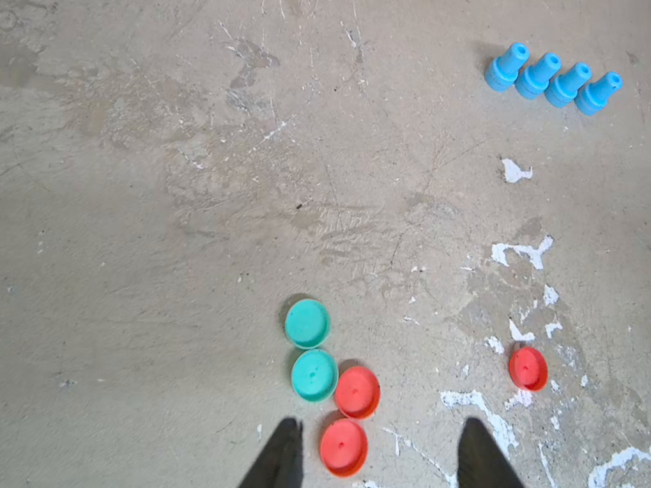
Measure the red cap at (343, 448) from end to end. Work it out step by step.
True size ≈ 2.6 cm
Opposite edges: (323, 460), (365, 435)
Apparent size = √((365 - 323)² + (460 - 435)²) = 49 px
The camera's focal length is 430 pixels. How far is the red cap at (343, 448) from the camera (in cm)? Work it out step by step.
Distance from the camera = focal length · true size / apparent size = 430 · 2.6 / 49 = 22.8 cm
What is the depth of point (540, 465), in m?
0.274
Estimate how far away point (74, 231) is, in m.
0.232
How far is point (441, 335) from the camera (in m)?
0.284
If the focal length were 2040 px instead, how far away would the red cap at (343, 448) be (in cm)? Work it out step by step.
Distance from the camera = focal length · true size / apparent size = 2040 · 2.6 / 49 = 108.2 cm
